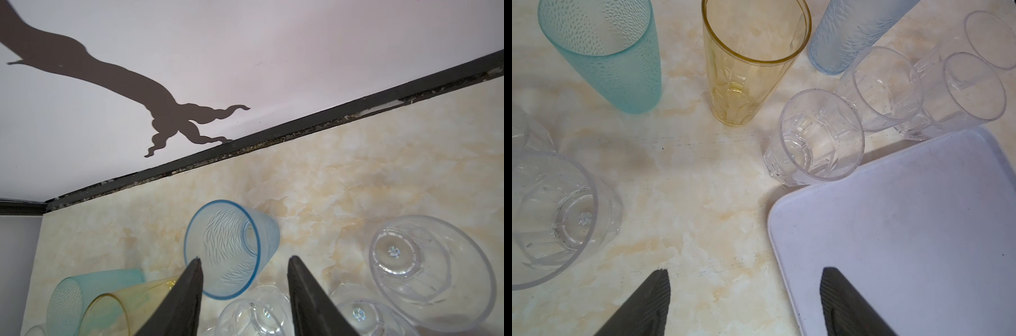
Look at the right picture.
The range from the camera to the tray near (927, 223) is 300 millimeters.
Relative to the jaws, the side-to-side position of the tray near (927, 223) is 242 millimeters right.
